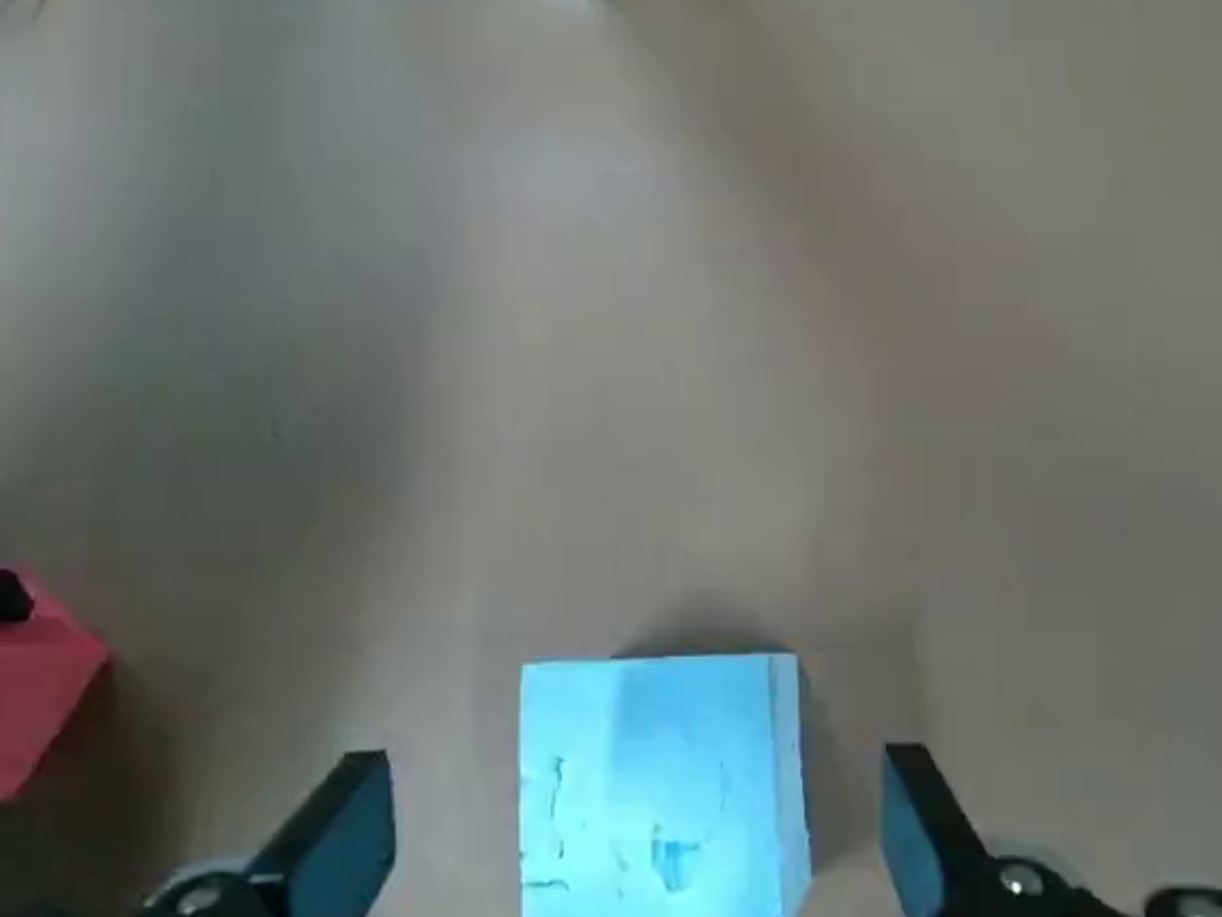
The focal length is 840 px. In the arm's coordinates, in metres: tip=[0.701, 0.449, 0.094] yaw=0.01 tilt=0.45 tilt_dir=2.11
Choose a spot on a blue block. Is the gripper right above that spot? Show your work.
Blue block: at (661, 765)
Going straight down, the gripper lands at: (677, 746)
Offset right in the image ~ -0.004 m
Offset up in the image ~ -0.004 m
Image right, in the arm's axes = (cos(yaw), sin(yaw)) = (cos(0.01), sin(0.01)) = (1.000, 0.010)
Image up, in the arm's axes = (-sin(yaw), cos(yaw)) = (-0.010, 1.000)
Move = offset right * image right + offset up * image up = -0.004 * (1.000, 0.010) + (-0.004) * (-0.010, 1.000) = (-0.004, -0.004) m
Target = tip + move = (0.701, 0.449) + (-0.004, -0.004) = (0.697, 0.445) m
Length of the move = sqrt((-0.004)**2 + (-0.004)**2) = 0.006 m
Lined up (within 0.02 m)? 0.006 < 0.02, so yes
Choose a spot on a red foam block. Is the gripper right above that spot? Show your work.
Red foam block: at (54, 657)
Going straight down, the gripper lands at: (677, 746)
Offset right in the image ~ -0.225 m
Offset up in the image ~ 0.023 m
Image right, in the arm's axes = (cos(yaw), sin(yaw)) = (cos(0.01), sin(0.01)) = (1.000, 0.010)
Image up, in the arm's axes = (-sin(yaw), cos(yaw)) = (-0.010, 1.000)
Move = offset right * image right + offset up * image up = -0.225 * (1.000, 0.010) + 0.023 * (-0.010, 1.000) = (-0.225, 0.021) m
Target = tip + move = (0.701, 0.449) + (-0.225, 0.021) = (0.476, 0.470) m
Length of the move = sqrt((-0.225)**2 + 0.021**2) = 0.226 m
Lined up (within 0.02 m)? 0.226 >= 0.02, so no
